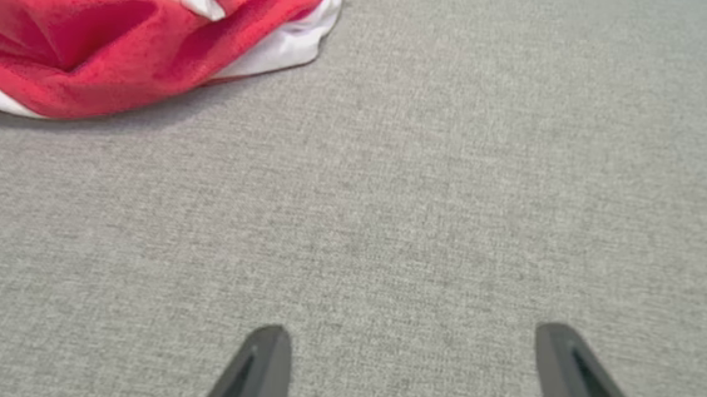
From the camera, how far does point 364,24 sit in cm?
30.0

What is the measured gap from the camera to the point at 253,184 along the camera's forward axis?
208 millimetres

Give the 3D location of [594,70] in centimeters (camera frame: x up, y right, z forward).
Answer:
(5.7, 10.7, 27.5)

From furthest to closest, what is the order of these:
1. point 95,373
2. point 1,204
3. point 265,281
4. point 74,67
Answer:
point 74,67 → point 1,204 → point 265,281 → point 95,373

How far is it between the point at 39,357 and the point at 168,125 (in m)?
0.10

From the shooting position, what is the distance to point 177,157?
0.716 feet

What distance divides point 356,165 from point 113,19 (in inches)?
3.53

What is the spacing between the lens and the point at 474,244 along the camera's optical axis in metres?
0.19

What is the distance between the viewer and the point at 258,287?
6.92 inches

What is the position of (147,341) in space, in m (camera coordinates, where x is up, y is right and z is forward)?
(-0.038, -0.054, 0.164)

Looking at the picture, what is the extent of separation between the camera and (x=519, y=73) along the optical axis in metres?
0.27

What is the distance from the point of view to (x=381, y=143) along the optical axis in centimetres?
22.5

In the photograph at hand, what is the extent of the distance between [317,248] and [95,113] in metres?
0.10

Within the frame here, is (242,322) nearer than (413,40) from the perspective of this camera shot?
Yes

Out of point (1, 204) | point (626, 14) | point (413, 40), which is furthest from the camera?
point (626, 14)

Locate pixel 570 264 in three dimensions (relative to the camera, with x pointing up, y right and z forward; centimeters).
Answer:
(-2.0, 6.6, 18.1)

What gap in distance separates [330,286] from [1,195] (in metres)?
0.11

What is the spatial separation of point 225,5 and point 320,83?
0.144ft

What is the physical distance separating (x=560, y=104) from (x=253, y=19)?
0.12 metres

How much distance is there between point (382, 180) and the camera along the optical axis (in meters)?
0.21

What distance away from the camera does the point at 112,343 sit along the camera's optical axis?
163 millimetres

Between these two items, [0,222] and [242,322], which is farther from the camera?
[0,222]

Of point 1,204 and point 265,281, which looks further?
point 1,204
